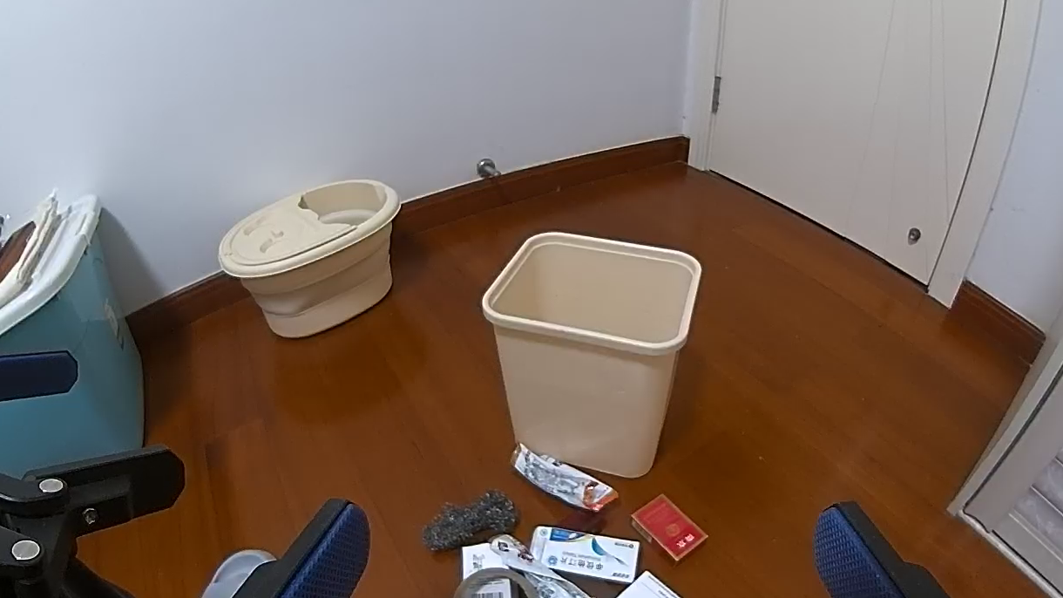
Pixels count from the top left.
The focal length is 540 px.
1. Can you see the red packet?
Yes
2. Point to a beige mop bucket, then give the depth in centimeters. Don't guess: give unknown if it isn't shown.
(308,253), 81.7 cm
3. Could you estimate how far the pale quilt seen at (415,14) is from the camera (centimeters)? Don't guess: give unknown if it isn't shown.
unknown
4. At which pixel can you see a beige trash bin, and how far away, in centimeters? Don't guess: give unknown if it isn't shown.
(591,356), 60.0 cm
